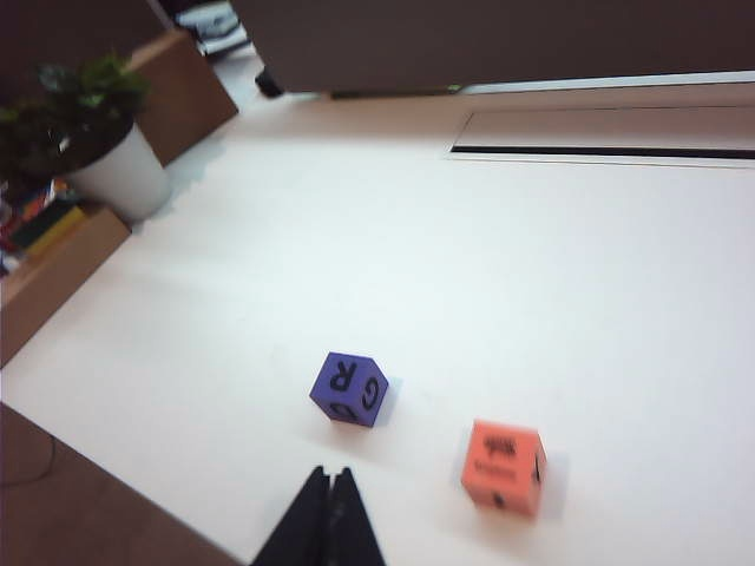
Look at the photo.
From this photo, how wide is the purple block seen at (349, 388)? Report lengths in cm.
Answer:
6.6 centimetres.
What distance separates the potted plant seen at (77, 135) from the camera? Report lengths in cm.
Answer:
86.6 centimetres.
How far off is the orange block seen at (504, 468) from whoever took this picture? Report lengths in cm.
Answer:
40.3 centimetres.
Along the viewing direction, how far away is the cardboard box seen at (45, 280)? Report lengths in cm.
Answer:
83.6 centimetres.
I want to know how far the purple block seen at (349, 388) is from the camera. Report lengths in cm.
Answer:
49.7 centimetres.
